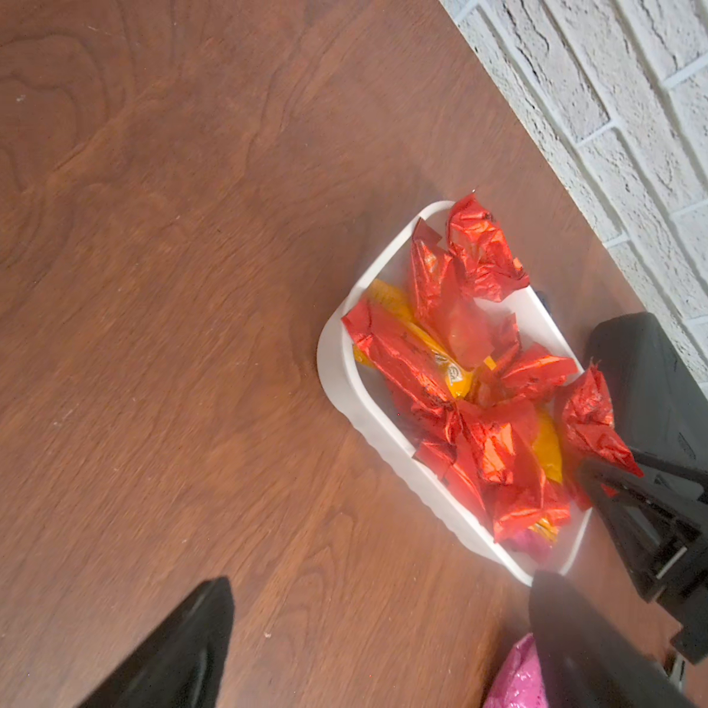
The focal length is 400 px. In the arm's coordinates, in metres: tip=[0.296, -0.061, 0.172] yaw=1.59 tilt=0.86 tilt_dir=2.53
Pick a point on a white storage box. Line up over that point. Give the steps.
White storage box: pixel (355, 389)
Where the gripper would land: (224, 504)
Gap right in the image ≈ 0.047 m
Gap up in the image ≈ 0.058 m
Image right, in the arm's axes = (cos(yaw), sin(yaw)) = (cos(1.59), sin(1.59)) = (-0.019, 1.000)
Image up, in the arm's axes = (-sin(yaw), cos(yaw)) = (-1.000, -0.019)
Move = gap right × image right + gap up × image up = 0.047 × (-0.019, 1.000) + 0.058 × (-1.000, -0.019) = (-0.059, 0.046) m
New position = tip + move = (0.296, -0.061) + (-0.059, 0.046) = (0.237, -0.015) m
Distance to move = √((-0.059)² + 0.046²) = 0.075 m
Lined up already (within 0.02 m)? 0.075 ≥ 0.02, so no
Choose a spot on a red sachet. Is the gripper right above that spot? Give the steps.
Red sachet: pixel (493, 271)
Where the gripper would land: (224, 504)
Gap right in the image ≈ 0.146 m
Gap up in the image ≈ 0.139 m
Image right, in the arm's axes = (cos(yaw), sin(yaw)) = (cos(1.59), sin(1.59)) = (-0.019, 1.000)
Image up, in the arm's axes = (-sin(yaw), cos(yaw)) = (-1.000, -0.019)
Move = gap right × image right + gap up × image up = 0.146 × (-0.019, 1.000) + 0.139 × (-1.000, -0.019) = (-0.142, 0.143) m
New position = tip + move = (0.296, -0.061) + (-0.142, 0.143) = (0.154, 0.082) m
Distance to move = √((-0.142)² + 0.143²) = 0.202 m
Lined up (within 0.02 m)? 0.202 ≥ 0.02, so no
